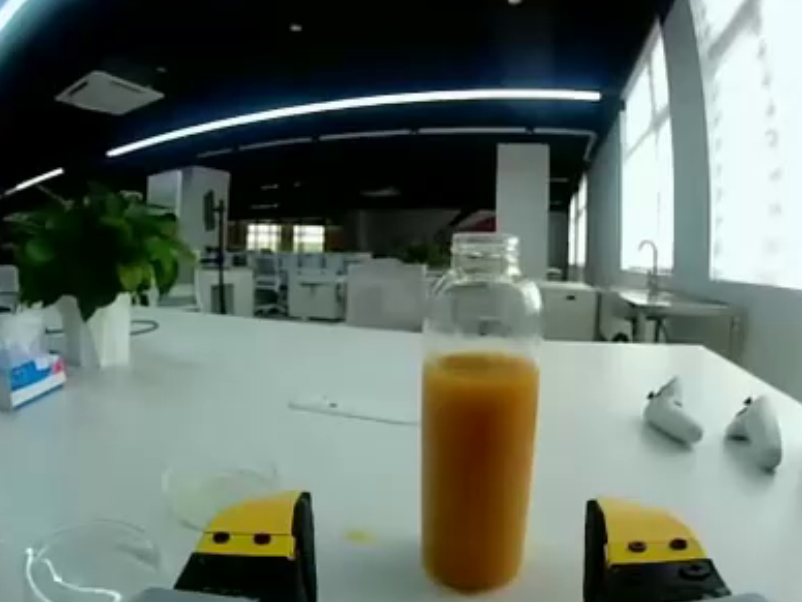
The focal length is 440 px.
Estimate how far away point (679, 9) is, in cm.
209.0
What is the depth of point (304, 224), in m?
4.852
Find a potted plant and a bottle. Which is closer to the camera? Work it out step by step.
Potted plant: pixel (100, 249), depth: about 50.5 cm
Bottle: pixel (480, 327), depth: about 22.3 cm
Compare the depths: 22.3 < 50.5
Closer to the camera: bottle
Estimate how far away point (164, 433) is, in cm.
38.9
